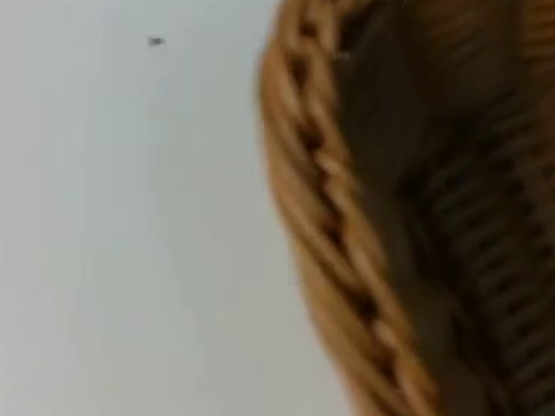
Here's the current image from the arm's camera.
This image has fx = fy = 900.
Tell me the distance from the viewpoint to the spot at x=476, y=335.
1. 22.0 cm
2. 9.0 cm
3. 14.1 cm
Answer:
1. 22.0 cm
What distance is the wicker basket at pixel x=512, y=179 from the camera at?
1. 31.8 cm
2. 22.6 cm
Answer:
2. 22.6 cm
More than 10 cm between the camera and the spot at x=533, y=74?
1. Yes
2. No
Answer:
1. Yes
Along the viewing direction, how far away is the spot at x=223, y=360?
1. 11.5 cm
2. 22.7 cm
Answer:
2. 22.7 cm
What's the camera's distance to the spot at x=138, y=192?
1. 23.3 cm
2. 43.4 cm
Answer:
1. 23.3 cm
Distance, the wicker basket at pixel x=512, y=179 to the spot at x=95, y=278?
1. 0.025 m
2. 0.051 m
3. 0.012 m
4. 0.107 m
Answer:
4. 0.107 m
